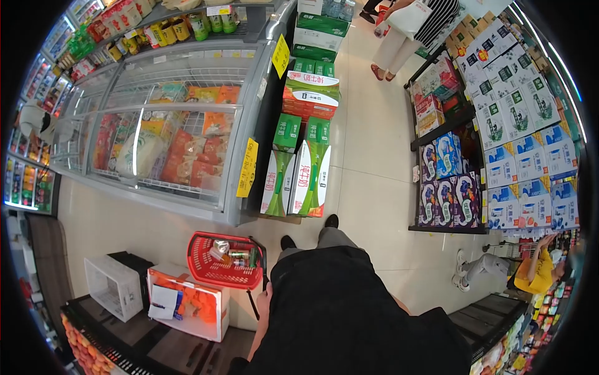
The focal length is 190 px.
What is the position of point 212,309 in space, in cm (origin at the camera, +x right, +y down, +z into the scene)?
(-64.3, 88.9, 112.8)

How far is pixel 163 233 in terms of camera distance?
1314 mm

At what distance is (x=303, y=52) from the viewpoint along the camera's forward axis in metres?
0.905

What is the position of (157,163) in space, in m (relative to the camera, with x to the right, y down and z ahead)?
(-0.770, -0.151, 0.830)

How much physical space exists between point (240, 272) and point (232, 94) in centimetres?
109.4

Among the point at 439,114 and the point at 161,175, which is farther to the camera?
the point at 439,114

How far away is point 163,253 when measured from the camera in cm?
129.6

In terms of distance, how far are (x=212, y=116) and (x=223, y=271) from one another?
0.947 m

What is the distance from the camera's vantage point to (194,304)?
1178mm

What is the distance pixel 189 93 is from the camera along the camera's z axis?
0.933 m

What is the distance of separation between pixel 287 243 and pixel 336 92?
1.059 meters

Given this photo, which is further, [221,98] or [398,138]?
[398,138]

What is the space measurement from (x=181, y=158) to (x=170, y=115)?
0.896 feet

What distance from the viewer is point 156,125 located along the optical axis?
794mm

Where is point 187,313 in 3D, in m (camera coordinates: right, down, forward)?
(-0.874, 0.966, 1.092)

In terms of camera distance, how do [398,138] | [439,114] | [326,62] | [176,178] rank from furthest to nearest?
[398,138] > [439,114] > [326,62] > [176,178]

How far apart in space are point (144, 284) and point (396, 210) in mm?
2209

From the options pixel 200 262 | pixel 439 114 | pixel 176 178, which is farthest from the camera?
pixel 439 114

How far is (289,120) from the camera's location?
3.135 feet

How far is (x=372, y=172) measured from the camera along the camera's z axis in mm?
1491

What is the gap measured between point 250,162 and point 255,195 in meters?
0.427

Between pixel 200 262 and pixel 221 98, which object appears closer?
pixel 221 98

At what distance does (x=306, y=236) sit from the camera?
1.377m
